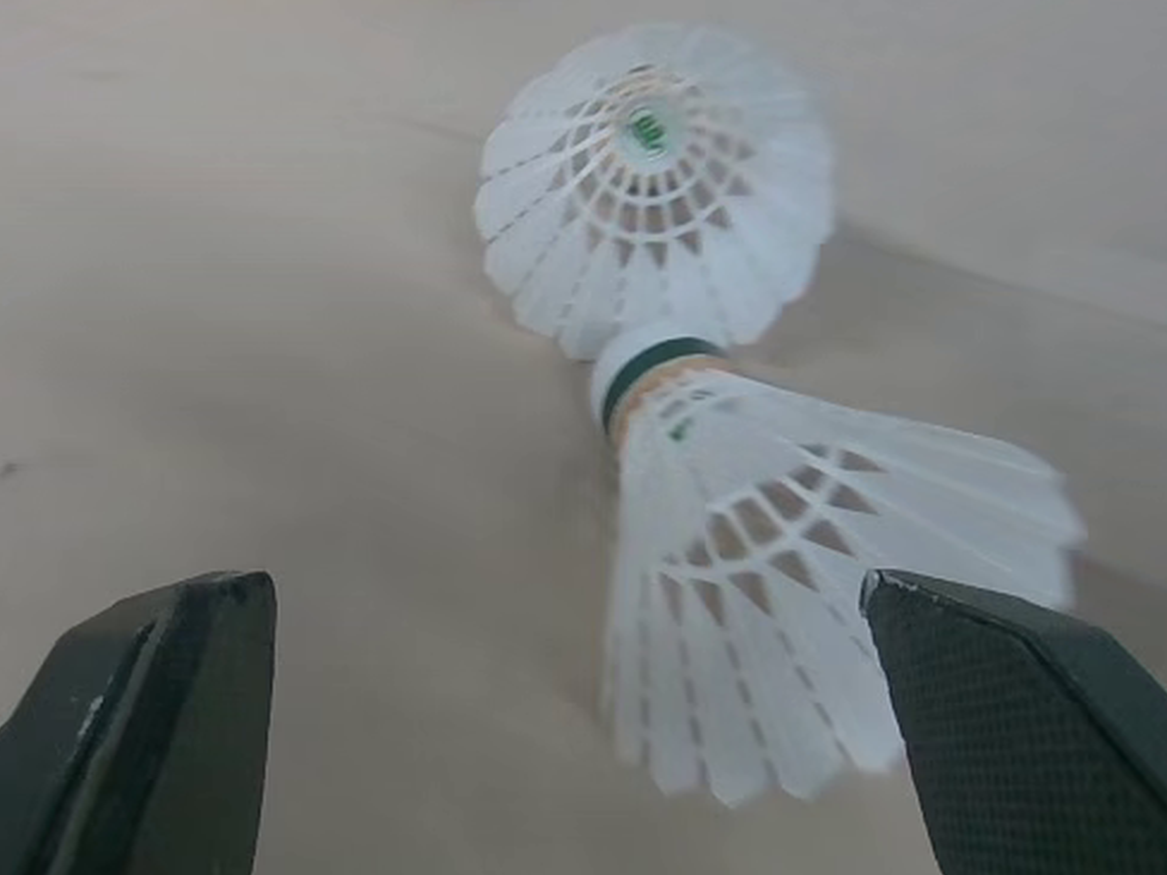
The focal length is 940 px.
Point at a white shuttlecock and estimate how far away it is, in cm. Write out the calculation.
Pixel: (658, 170)
Edge pixels: (477, 205), (830, 171)
Size in pixels = √((830 - 477)² + (205 - 171)²) = 355 px
Physical size ≈ 7.0 cm
Distance from the camera = focal length · physical size / size in pixels = 940 · 7.0 / 355 = 18.5 cm
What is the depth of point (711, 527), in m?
0.139
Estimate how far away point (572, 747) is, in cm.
13.7
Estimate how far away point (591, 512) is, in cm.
16.8
